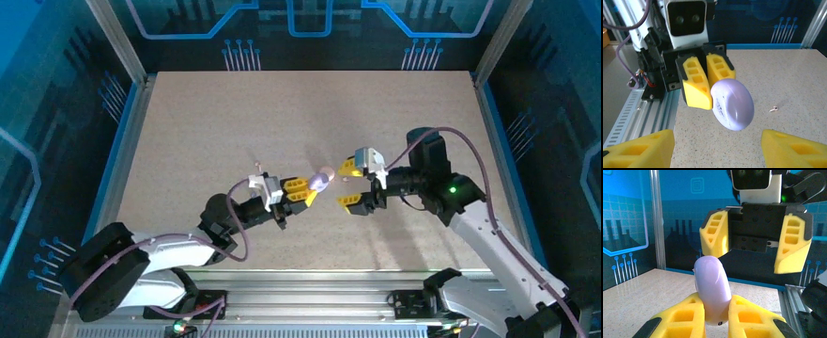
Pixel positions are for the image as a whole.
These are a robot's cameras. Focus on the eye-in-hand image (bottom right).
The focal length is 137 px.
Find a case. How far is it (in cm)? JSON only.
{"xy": [712, 290], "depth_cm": 7.9}
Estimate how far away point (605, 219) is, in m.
0.563
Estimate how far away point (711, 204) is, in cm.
70.0
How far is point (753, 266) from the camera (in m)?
0.695
